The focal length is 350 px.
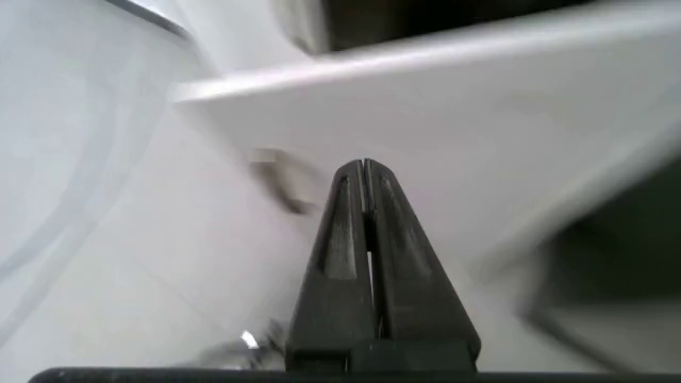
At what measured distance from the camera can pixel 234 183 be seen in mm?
1113

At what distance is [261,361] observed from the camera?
3.050ft

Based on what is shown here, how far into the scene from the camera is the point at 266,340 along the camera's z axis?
947 millimetres

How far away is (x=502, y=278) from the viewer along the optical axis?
87.7cm

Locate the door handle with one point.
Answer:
(279, 177)

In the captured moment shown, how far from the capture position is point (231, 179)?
44.14 inches

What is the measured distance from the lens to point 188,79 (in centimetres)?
131.5

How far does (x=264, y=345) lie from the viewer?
0.943 metres

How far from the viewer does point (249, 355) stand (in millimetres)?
941
